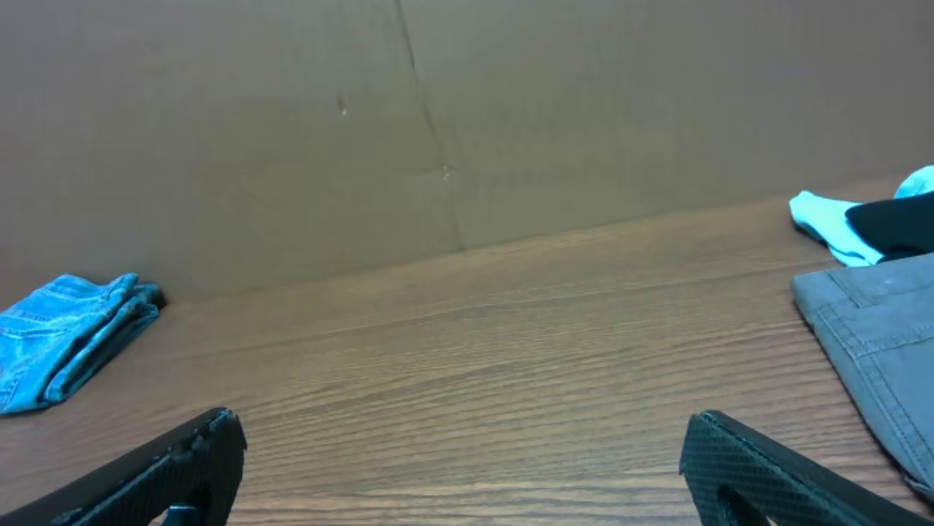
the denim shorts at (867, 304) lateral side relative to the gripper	Right.
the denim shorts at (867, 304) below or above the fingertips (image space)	Above.
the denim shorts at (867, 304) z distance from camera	32.8 centimeters.
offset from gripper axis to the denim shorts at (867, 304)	28.2 centimeters to the right, 9.3 centimeters down.
